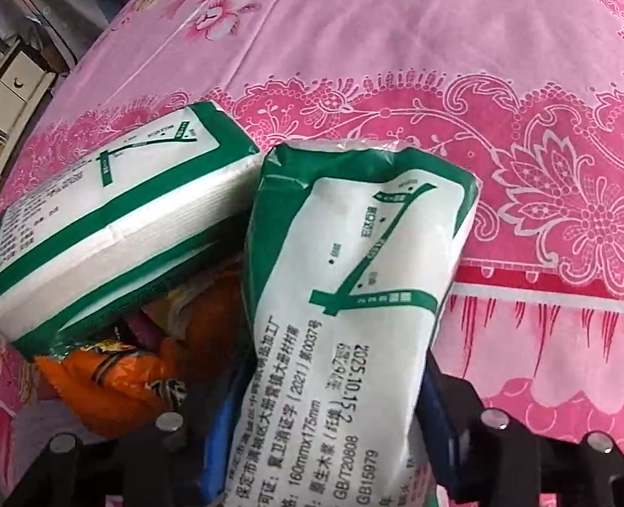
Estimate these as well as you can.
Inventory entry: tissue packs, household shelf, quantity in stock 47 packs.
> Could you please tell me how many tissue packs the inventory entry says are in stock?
The inventory entry lists 47 packs in stock.
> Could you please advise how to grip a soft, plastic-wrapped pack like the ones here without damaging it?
Grip gently by the sides
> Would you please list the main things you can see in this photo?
Two green and white packs, an orange wrapper, pink patterned fabric, black gripper parts
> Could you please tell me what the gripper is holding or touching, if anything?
A green and white plastic-wrapped pack
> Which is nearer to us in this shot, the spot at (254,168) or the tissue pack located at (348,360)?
the tissue pack located at (348,360)
